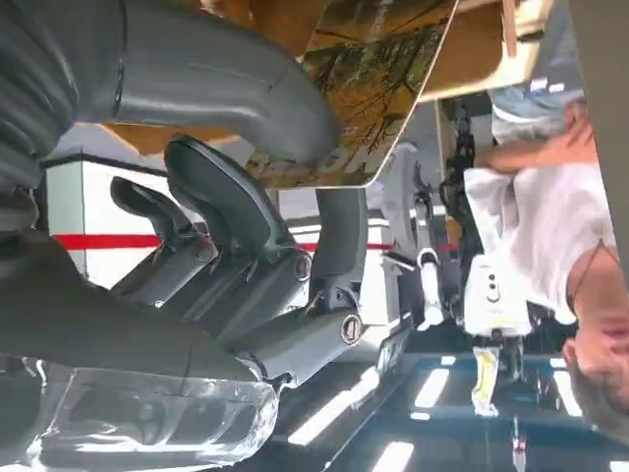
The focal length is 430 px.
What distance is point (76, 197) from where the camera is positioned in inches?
119.29

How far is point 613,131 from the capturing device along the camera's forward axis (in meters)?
0.253

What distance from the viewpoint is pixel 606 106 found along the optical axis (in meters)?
0.261

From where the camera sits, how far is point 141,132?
0.235 metres

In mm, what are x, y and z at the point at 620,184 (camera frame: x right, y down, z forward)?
(178, -30, 240)

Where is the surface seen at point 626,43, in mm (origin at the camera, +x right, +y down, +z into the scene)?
(206, -127, 273)

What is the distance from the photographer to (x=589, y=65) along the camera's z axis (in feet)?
0.901

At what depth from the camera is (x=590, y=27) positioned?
0.937ft

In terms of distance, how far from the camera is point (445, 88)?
17.4 cm

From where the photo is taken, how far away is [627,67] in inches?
10.47

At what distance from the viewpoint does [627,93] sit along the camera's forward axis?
0.850ft
